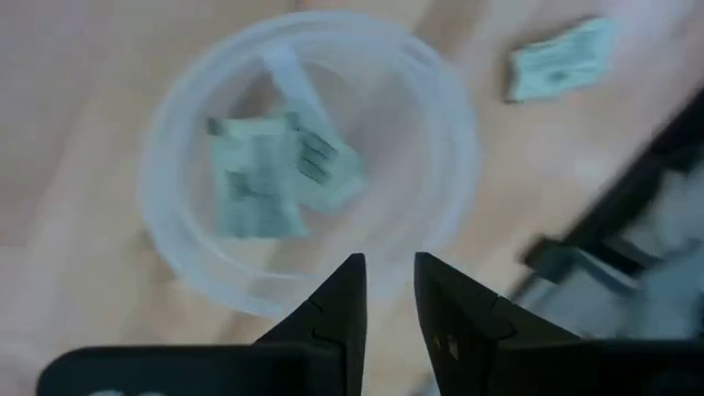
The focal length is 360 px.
- The bin at (187, 105) is how far from the camera (inches)?
- 5.2 inches
- In this image, is pixel (182, 252) over 4.3 inches away from the camera? (Y/N)
- Y
- Which is at a greater distance from the camera, pixel (436, 162) or pixel (536, 278)?
- pixel (536, 278)
- Between the bin at (187, 105) and pixel (436, 162), what's the distance (inches)?
- 4.6 inches
- Quick sanity check: pixel (429, 102) more than 10 inches out from the camera? (Y/N)
- N
